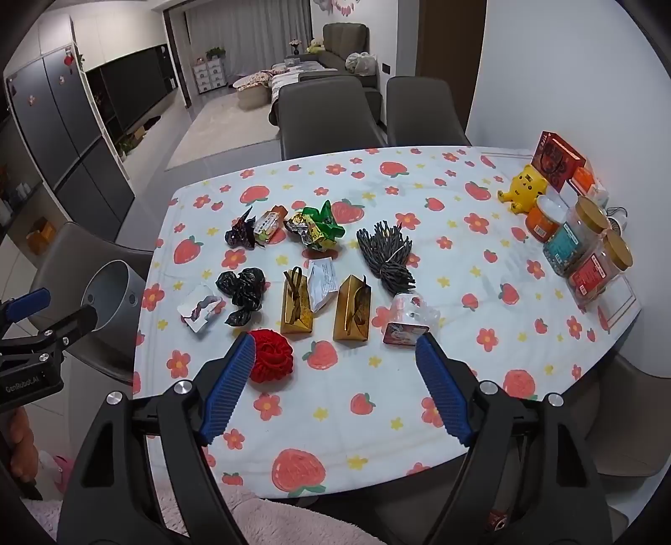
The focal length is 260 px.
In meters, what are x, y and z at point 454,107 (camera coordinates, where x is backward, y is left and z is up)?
(-1.042, -0.619, 0.843)

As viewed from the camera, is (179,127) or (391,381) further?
(179,127)

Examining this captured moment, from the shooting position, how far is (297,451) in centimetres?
29.8

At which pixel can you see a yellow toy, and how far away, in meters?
[524, 187], 0.511 meters

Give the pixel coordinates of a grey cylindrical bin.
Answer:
(111, 294)

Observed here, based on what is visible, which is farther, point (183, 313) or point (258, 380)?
point (183, 313)

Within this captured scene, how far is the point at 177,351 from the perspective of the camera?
386 mm

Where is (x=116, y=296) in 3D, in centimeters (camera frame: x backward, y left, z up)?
(-59.7, 69.2, -8.4)

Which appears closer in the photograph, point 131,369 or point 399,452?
point 399,452

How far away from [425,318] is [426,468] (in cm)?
22.8

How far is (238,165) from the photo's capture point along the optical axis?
2053mm

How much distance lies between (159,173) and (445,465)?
123.40 inches

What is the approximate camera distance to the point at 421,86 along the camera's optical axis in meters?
0.96

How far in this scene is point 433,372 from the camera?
9.0cm

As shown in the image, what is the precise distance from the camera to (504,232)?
0.52 meters

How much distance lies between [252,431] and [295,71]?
3.80 meters

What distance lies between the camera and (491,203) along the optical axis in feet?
1.89

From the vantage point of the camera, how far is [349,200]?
58.3 centimetres

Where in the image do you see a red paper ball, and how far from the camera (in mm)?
(271,354), 319 mm

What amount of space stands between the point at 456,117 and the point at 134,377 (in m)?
1.59
